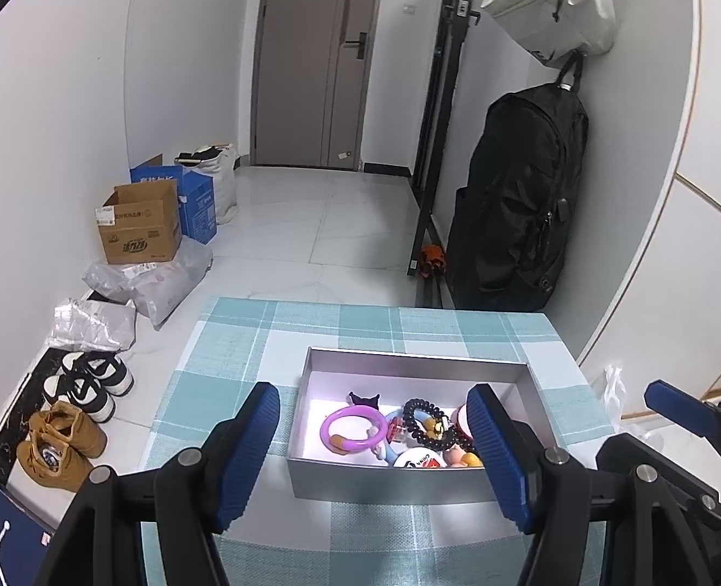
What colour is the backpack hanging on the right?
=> Black
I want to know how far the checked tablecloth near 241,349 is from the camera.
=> 31.7 centimetres
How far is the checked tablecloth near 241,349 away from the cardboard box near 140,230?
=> 83.6 centimetres
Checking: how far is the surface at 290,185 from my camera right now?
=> 202.0 centimetres
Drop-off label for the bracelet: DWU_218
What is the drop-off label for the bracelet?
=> The drop-off label for the bracelet is DWU_218.
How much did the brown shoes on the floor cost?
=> Can't tell from the photo
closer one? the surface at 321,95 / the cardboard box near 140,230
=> the cardboard box near 140,230
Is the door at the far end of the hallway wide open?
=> No, it's closed
